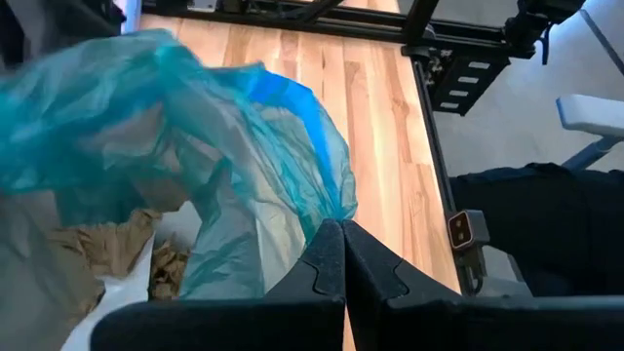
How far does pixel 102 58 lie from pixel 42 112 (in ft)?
0.144

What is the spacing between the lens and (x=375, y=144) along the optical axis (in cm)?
52.5

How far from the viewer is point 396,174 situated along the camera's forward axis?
50.2 centimetres

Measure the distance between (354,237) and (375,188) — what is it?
406 millimetres

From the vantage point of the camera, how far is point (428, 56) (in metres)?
0.648

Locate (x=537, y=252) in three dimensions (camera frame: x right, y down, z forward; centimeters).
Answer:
(43.4, 14.2, 60.9)

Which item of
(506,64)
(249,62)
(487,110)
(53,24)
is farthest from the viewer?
(487,110)

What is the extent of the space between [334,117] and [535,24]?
1.565 ft

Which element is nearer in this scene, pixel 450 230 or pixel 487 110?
pixel 450 230

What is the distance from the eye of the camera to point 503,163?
1498 millimetres

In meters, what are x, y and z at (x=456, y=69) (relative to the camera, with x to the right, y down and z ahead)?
(0.323, -0.249, 0.713)

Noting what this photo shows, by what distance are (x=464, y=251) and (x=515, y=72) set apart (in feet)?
6.157

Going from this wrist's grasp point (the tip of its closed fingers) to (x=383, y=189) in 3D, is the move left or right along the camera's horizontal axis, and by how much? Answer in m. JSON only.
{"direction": "right", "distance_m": 0.096}

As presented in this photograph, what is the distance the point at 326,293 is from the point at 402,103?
567mm

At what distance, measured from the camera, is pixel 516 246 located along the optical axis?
612 millimetres

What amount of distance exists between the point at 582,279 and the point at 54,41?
0.822 metres

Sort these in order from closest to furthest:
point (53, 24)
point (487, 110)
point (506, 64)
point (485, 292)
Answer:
point (53, 24) → point (485, 292) → point (506, 64) → point (487, 110)

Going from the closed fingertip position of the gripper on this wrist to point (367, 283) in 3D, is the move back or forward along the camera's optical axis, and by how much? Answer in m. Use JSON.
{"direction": "back", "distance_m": 0.040}

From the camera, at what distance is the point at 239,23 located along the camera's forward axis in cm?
62.2

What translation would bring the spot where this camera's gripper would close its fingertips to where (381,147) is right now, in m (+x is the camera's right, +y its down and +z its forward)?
(0.101, -0.071, 0.414)

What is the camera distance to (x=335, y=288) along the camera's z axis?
0.199ft

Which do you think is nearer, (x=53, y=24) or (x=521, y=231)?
(x=53, y=24)

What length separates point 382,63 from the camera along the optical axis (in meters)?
0.626

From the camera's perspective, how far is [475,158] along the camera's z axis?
58.54 inches

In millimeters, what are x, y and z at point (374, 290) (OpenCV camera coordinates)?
(12, 23, 65)

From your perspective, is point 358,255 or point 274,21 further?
point 274,21

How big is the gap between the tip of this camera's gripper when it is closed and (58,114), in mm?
170
